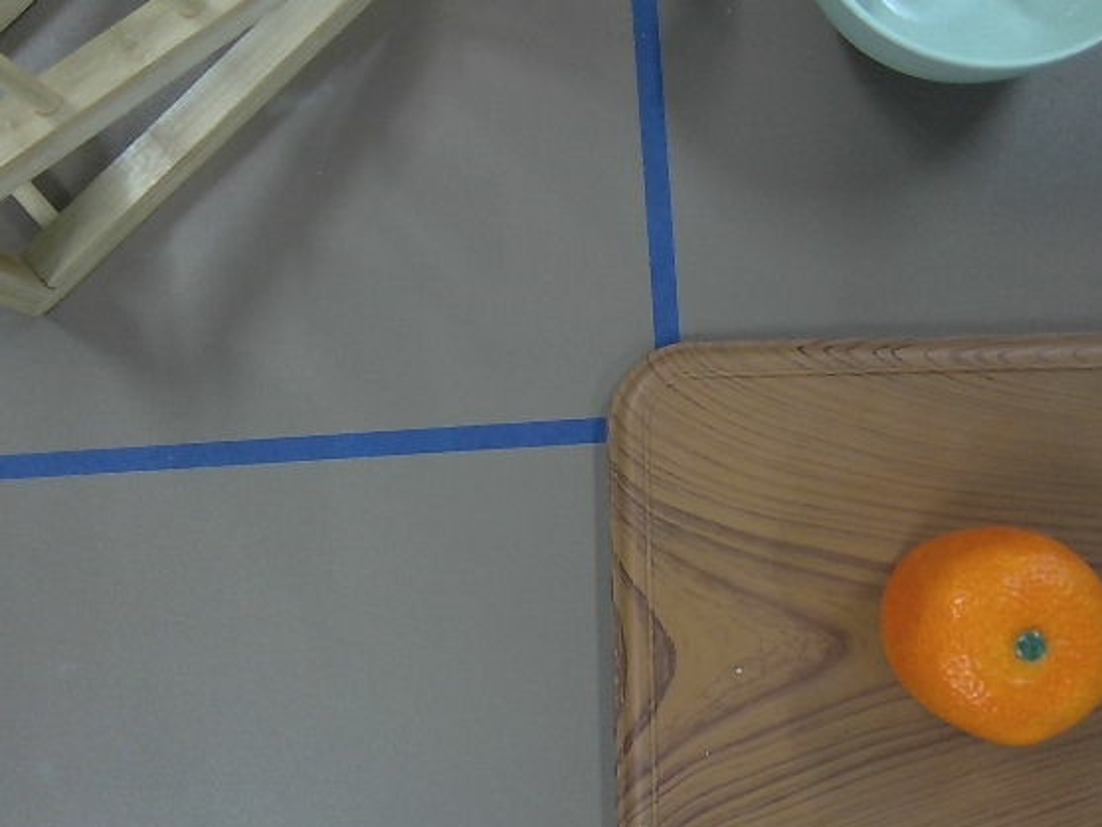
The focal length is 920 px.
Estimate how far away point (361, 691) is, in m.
0.365
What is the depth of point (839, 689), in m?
0.344
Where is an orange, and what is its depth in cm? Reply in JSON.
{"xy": [1000, 620], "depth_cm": 29.2}
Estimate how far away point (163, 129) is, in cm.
36.7
